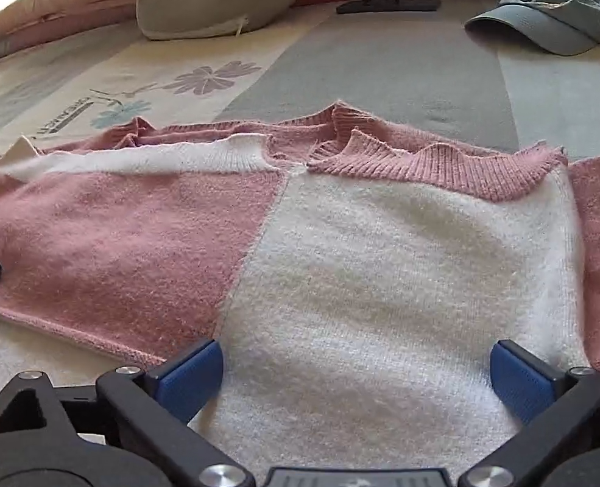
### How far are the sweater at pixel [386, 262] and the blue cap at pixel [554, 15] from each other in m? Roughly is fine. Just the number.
0.47

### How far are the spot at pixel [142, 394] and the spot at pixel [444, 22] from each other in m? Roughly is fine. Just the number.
0.61

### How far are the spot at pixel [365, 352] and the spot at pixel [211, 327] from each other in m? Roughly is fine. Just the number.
0.06

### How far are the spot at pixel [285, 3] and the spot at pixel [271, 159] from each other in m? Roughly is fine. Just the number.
0.52

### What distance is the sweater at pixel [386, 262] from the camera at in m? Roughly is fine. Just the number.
0.18

